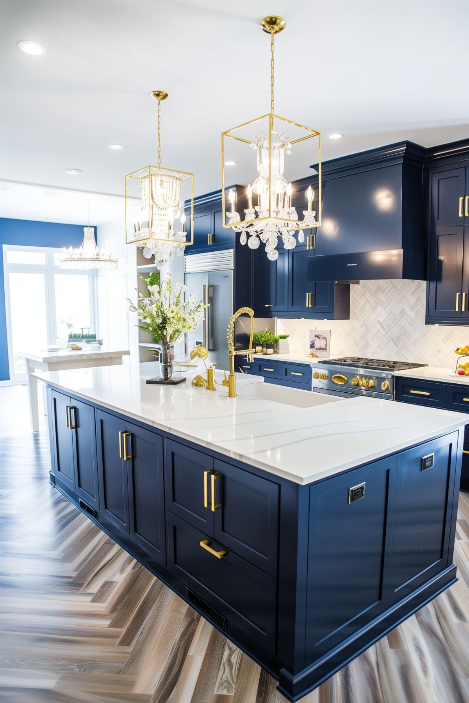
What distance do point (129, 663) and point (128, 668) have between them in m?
0.02

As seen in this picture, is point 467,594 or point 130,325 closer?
point 467,594

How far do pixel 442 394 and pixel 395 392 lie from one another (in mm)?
396

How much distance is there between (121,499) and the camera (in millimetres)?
2789

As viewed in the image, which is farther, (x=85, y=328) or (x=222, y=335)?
(x=85, y=328)

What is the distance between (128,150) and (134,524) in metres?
3.08

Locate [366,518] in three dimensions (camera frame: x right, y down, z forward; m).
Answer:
(0.54, 0.68, 1.92)

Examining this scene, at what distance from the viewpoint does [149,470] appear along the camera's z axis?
2.48 metres

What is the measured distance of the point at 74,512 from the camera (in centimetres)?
337

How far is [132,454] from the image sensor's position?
8.59 feet

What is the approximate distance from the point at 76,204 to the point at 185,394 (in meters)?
5.40

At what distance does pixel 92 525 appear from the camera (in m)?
3.18

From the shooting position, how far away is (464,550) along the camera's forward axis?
282 centimetres

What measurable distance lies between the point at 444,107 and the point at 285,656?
3.35 m

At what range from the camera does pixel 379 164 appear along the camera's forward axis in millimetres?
4047

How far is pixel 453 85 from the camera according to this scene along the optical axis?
2848mm

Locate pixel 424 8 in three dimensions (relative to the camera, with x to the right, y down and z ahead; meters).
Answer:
(0.86, -1.55, 2.13)

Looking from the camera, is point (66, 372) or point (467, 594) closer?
point (467, 594)

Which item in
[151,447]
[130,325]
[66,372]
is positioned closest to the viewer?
[151,447]

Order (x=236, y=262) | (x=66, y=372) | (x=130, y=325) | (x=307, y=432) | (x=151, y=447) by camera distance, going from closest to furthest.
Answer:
(x=307, y=432)
(x=151, y=447)
(x=66, y=372)
(x=236, y=262)
(x=130, y=325)

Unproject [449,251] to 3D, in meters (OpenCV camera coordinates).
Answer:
(1.79, -0.83, 3.92)

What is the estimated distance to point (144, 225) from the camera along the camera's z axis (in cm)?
373

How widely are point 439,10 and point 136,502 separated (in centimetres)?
286
